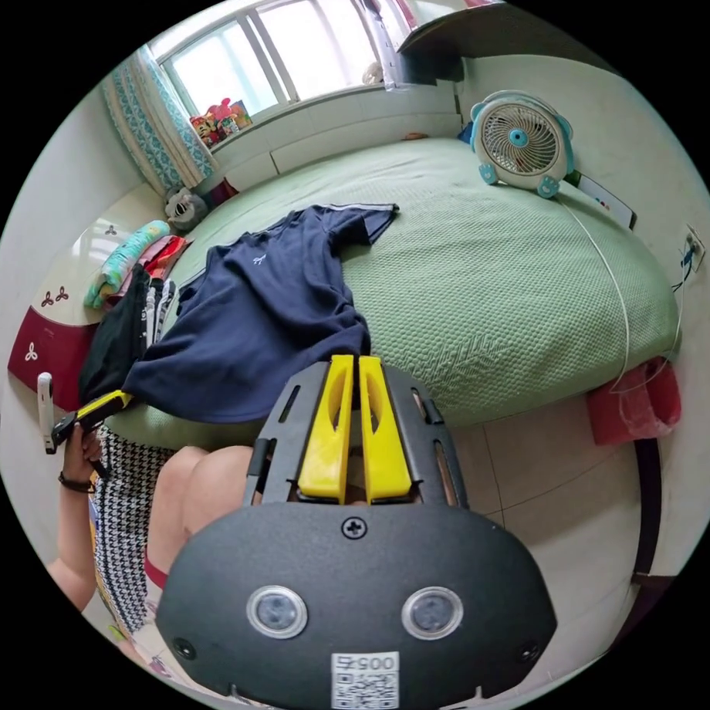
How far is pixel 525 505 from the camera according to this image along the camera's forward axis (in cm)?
45.9

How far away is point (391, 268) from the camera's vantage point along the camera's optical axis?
0.353m

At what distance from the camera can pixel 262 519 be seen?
45 mm

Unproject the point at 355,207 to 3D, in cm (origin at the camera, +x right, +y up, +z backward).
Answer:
(-0.2, 37.9, -48.3)

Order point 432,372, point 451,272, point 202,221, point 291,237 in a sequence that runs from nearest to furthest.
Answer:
point 432,372 → point 451,272 → point 291,237 → point 202,221

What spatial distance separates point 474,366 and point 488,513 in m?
0.604

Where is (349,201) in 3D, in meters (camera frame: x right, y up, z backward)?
(-0.021, 0.450, -0.544)

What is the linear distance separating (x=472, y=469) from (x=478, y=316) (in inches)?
22.01

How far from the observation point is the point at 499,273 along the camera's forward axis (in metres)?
0.295

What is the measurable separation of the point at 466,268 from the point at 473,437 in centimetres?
55.5

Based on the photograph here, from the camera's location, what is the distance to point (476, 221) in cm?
36.3

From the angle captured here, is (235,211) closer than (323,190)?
No

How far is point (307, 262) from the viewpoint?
0.371 meters

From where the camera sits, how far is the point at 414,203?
17.45 inches

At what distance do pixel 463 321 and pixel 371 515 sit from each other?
277mm

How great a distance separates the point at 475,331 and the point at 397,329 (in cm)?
10.6

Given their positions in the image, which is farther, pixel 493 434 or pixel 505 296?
pixel 493 434

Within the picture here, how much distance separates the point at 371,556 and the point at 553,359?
33.9 centimetres

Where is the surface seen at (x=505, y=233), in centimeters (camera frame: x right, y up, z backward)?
(29.7, 24.8, -33.1)

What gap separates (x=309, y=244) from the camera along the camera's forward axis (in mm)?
414

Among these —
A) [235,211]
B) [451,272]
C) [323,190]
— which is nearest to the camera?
[451,272]

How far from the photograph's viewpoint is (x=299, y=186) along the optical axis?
88.8 cm
